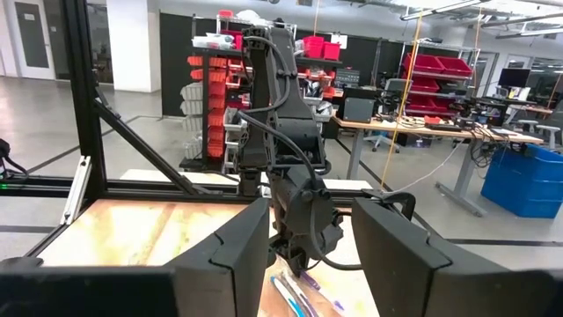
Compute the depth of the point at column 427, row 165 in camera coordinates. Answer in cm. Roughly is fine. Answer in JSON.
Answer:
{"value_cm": 394}
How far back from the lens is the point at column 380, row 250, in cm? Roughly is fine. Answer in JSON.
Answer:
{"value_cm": 8}
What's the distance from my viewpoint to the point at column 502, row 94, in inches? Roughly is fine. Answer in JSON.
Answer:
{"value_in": 189}
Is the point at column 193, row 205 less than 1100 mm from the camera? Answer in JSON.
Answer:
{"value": true}
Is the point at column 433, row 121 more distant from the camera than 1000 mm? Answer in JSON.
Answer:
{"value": true}
